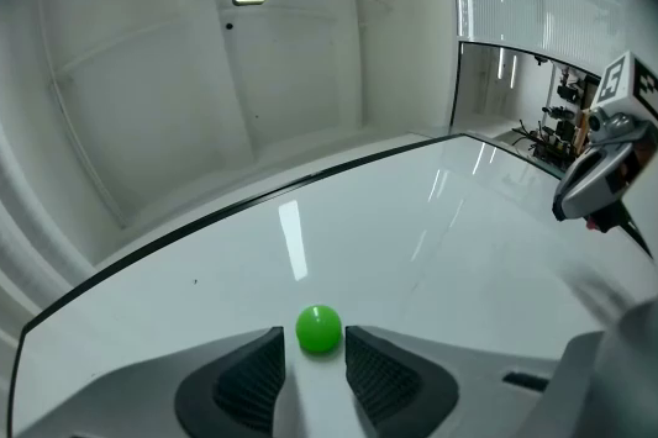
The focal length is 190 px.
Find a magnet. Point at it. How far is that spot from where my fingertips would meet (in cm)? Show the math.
Where the fingertips would meet: pixel (331, 324), depth ≈ 11.0 cm
Magnet: pixel (320, 330), depth ≈ 11.2 cm
Ahead = object depth − fingertip depth = 11.2 − 11.0 = 0.2 cm
Right of the fingertips ≈ -0.7 cm
Down from the fingertips ≈ 0.5 cm
Distance = √(ahead² + right² + down²) = √(0.2² + (-0.7)² + 0.5²) = 0.9 cm
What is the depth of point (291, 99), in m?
1.768
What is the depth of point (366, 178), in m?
0.280
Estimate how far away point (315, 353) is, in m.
0.114
